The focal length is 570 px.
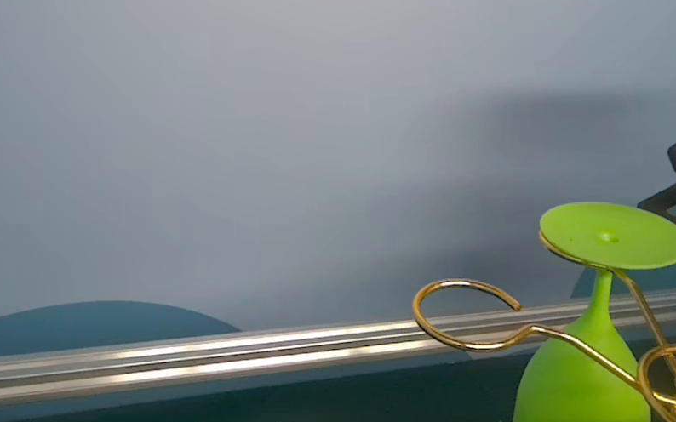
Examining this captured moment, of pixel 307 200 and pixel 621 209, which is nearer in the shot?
pixel 621 209

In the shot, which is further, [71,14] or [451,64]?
[451,64]

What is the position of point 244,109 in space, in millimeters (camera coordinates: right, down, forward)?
(-83, -82, 499)

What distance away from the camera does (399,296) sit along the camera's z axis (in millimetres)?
636

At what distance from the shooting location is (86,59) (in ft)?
1.474

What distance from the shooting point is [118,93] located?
18.36 inches

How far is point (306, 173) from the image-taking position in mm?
542

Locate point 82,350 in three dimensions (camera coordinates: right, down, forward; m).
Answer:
(-0.240, 0.121, 0.538)

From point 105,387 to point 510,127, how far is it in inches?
17.68

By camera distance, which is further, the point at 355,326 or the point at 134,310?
the point at 355,326

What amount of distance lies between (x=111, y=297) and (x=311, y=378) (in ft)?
0.727

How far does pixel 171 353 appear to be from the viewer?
1.789 ft

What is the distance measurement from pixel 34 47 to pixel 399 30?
298 mm

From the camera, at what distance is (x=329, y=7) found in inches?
18.88

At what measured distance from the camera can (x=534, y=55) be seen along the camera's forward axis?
0.550 m

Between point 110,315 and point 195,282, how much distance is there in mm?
84

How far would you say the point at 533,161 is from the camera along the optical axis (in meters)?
0.604

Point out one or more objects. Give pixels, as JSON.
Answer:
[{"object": "glass", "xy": [575, 421]}]
